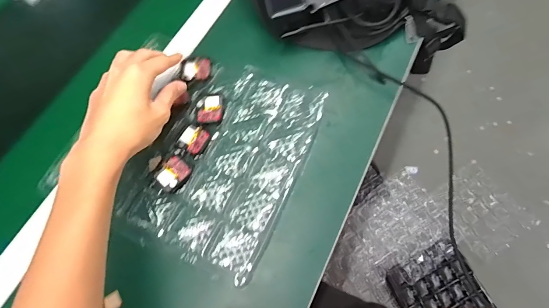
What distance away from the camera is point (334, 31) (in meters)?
0.46

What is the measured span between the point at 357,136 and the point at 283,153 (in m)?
0.10

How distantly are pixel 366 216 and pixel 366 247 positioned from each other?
0.10 metres

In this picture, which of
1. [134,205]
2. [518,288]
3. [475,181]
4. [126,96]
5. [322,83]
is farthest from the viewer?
[475,181]

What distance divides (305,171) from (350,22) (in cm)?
22.6

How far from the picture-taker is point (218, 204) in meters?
0.39

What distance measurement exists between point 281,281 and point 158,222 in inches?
6.23

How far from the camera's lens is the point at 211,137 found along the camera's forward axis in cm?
41.4

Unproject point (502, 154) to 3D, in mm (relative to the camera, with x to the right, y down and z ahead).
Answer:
(844, 3, 1166)

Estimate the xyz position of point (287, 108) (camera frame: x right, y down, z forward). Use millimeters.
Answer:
(18, -61, 433)

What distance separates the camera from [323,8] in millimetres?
448

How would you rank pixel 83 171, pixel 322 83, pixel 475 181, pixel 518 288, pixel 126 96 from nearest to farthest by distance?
pixel 83 171
pixel 126 96
pixel 322 83
pixel 518 288
pixel 475 181

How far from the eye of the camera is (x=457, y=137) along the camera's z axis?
49.00 inches

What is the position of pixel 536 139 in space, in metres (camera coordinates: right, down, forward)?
(0.891, -0.051, 1.070)

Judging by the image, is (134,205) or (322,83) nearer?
(134,205)

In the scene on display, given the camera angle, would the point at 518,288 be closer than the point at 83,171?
No

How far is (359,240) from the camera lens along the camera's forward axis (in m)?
1.02

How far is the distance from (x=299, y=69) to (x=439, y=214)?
32.28 inches

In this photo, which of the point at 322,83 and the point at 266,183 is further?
the point at 322,83

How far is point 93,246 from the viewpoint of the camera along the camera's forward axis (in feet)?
0.90

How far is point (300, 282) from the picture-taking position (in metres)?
0.36

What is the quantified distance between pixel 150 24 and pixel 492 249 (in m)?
1.13

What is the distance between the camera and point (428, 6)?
0.47m
